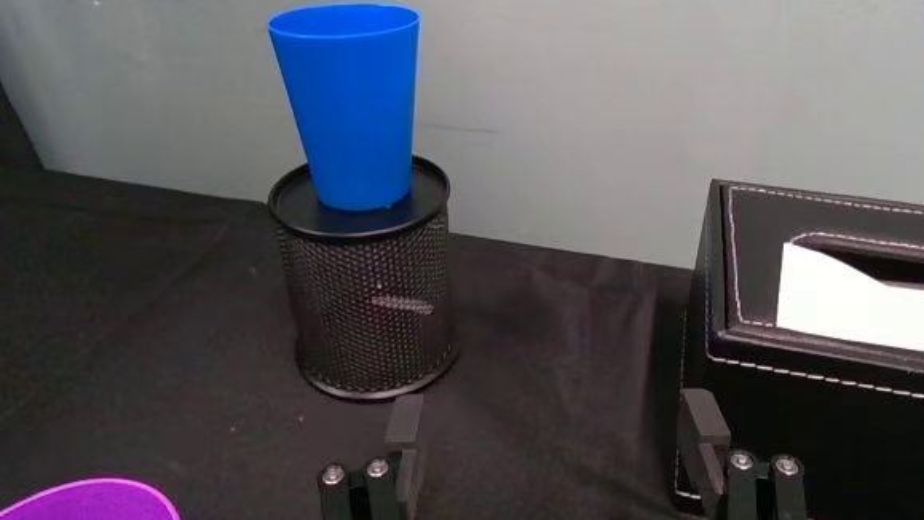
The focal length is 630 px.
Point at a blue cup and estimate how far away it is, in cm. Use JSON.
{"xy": [345, 56], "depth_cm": 24.0}
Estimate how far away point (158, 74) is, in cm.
80.5
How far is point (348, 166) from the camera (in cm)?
26.9
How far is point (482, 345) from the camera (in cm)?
34.8
